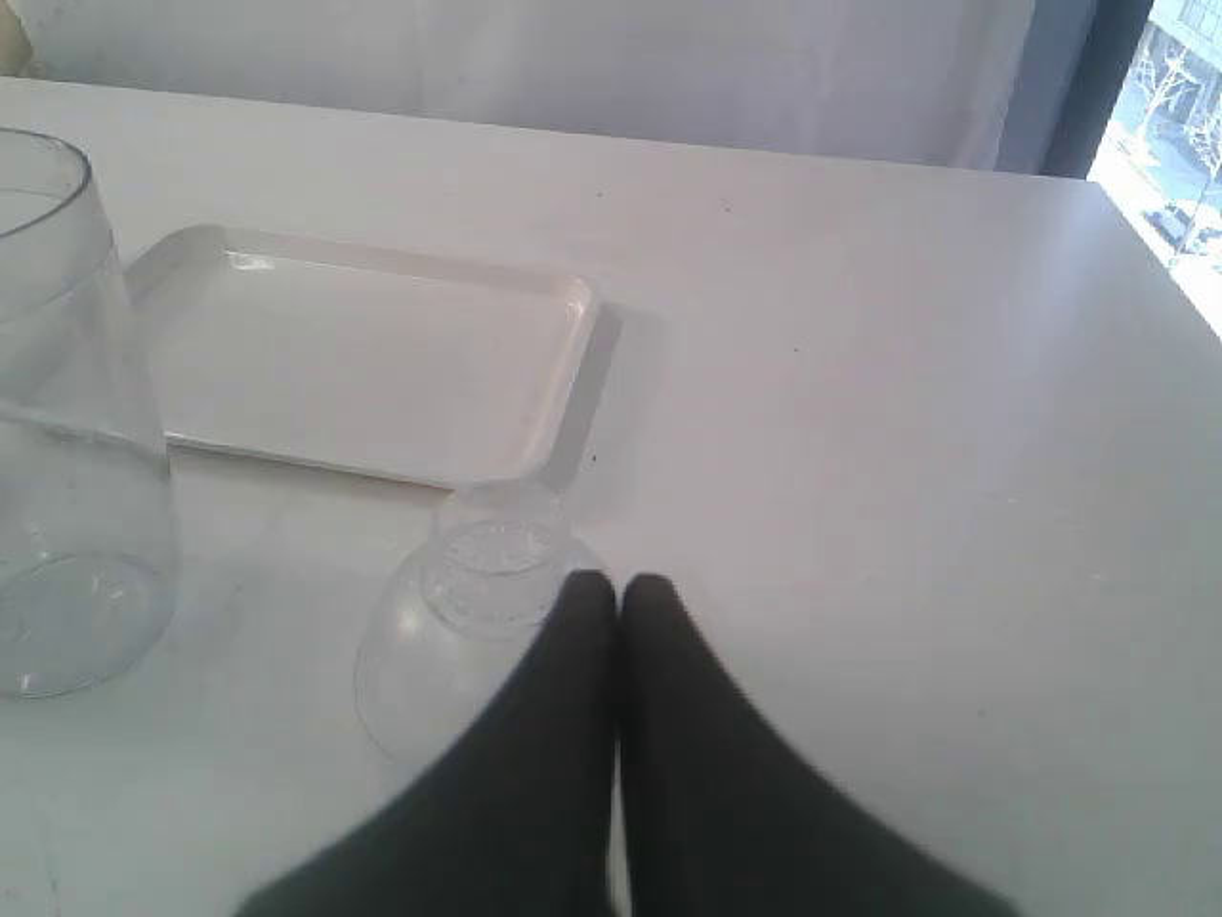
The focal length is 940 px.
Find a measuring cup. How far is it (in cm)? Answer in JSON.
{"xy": [58, 440], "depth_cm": 26.2}
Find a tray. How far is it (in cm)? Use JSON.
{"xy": [365, 352], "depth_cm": 46.3}
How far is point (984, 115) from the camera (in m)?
0.734
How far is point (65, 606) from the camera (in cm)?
28.4
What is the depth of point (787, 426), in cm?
43.5
